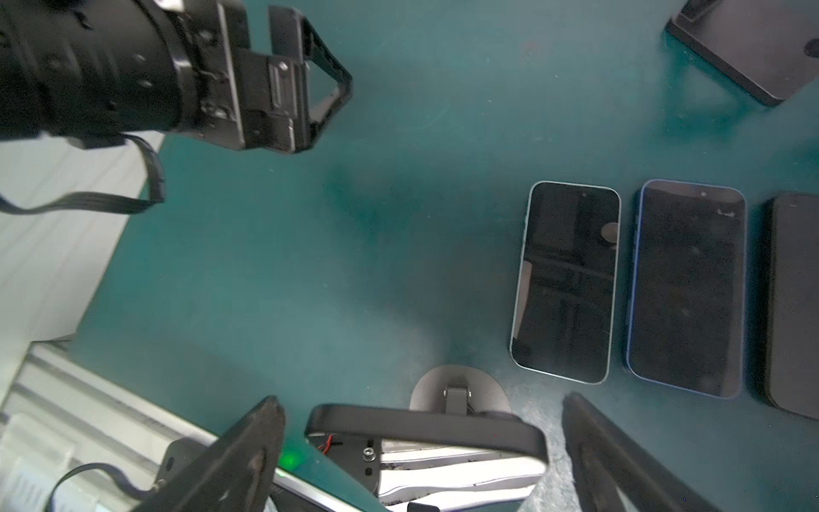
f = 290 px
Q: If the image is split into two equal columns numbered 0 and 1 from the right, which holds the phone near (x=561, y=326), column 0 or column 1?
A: Column 0
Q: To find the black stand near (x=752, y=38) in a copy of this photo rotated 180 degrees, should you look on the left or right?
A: Left
